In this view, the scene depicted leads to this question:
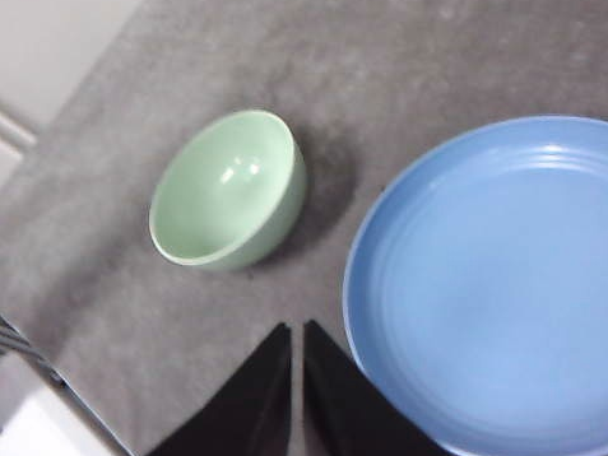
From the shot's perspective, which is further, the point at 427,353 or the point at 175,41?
the point at 175,41

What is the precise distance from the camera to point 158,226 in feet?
1.51

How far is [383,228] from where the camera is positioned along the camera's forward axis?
1.219ft

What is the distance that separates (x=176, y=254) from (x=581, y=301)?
27.4cm

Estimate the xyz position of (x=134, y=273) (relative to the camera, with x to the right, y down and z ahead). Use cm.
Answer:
(-15.3, 4.1, 51.9)

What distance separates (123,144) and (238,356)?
334 millimetres

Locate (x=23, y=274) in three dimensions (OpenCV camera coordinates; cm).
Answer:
(-30.1, 5.0, 61.8)

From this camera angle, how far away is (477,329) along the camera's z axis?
1.075 ft

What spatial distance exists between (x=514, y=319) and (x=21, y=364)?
0.45m

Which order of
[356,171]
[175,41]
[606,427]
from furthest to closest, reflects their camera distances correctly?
1. [175,41]
2. [356,171]
3. [606,427]

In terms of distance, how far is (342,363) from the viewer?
101mm

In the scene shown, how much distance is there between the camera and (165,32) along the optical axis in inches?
28.19

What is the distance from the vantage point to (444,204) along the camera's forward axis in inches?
14.61

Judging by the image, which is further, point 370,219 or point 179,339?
point 179,339

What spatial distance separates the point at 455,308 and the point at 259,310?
0.15m

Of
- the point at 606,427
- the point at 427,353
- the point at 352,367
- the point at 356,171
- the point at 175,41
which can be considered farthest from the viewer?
the point at 175,41

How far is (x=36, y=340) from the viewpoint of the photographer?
0.55m

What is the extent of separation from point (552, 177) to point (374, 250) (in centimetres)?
11.5

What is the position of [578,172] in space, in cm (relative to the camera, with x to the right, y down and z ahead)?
(15.9, -3.2, 33.6)

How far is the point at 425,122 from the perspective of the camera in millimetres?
423

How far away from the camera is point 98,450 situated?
0.44 m

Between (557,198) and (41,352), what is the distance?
45.7 cm

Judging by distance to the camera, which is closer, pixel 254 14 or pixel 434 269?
pixel 434 269
